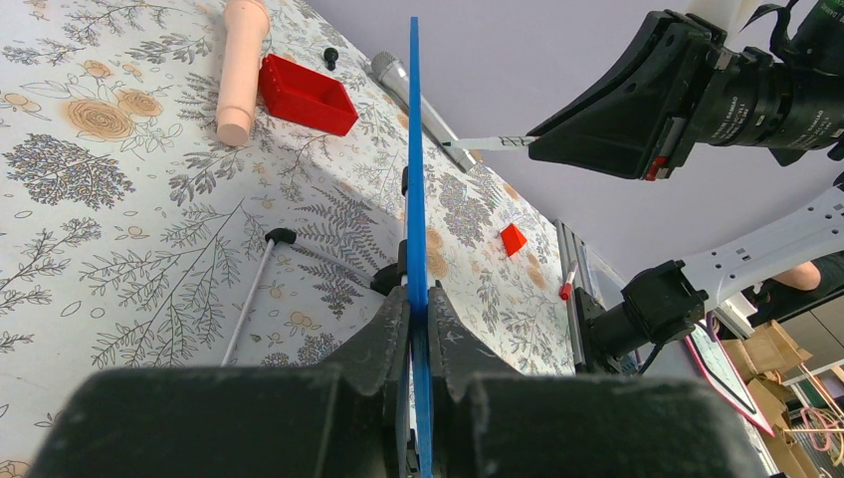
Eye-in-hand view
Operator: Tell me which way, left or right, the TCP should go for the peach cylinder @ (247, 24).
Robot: Relative to the end effector, the peach cylinder @ (247, 24) falls on the left.
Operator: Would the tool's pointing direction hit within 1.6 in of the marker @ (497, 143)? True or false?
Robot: False.
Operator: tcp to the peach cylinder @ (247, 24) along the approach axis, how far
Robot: Along where the gripper points, the separation between its tips and the peach cylinder @ (247, 24) is 384 mm.
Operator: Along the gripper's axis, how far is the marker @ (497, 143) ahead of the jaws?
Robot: The approach depth from the fingertips to the marker @ (497, 143) is about 183 mm.
